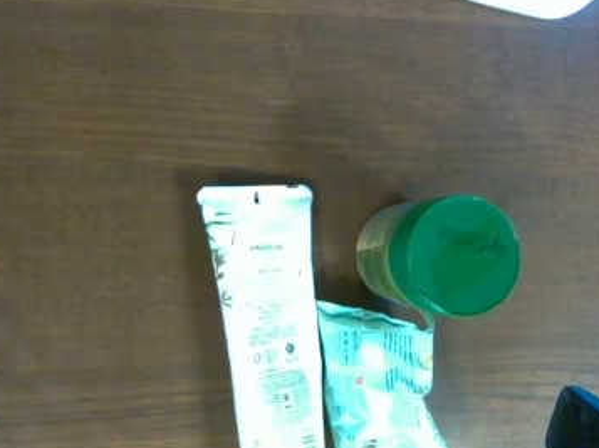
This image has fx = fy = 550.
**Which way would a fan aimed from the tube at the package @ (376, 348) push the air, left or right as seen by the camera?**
Right.

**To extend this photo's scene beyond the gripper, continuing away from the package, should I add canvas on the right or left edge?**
Left.

